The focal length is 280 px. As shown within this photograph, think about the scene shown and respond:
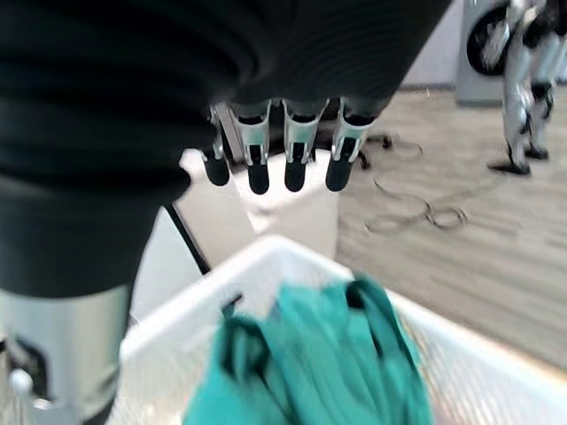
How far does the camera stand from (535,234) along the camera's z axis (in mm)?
1057

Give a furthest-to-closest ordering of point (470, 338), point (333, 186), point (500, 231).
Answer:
point (500, 231), point (470, 338), point (333, 186)

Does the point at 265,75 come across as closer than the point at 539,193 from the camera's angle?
Yes

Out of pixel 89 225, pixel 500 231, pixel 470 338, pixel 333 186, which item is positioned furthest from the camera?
pixel 500 231

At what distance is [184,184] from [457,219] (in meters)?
1.445

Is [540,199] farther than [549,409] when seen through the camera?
Yes

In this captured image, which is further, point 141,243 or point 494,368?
point 494,368

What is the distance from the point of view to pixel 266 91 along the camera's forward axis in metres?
0.075

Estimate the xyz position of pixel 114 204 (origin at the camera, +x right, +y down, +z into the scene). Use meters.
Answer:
(-0.029, -0.004, 0.052)

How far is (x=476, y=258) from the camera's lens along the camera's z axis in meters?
1.054

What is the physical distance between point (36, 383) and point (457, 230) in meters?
1.404

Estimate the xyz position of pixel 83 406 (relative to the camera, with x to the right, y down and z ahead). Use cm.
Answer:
(-4.3, 4.2, 6.5)

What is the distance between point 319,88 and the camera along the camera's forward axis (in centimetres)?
7.3

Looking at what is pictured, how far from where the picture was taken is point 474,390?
0.228 meters

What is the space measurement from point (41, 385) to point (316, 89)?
0.094 m

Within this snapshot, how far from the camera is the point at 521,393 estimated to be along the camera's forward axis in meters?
0.202

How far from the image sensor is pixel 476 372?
22.5 centimetres

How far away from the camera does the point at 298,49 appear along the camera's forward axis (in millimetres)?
61

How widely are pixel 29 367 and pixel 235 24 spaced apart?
0.078 meters

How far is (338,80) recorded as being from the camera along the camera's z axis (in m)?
0.071

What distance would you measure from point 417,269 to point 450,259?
12.8 cm

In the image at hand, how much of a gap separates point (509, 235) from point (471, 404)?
3.763 feet

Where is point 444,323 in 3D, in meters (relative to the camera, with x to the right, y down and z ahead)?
(0.153, 0.086, 0.247)
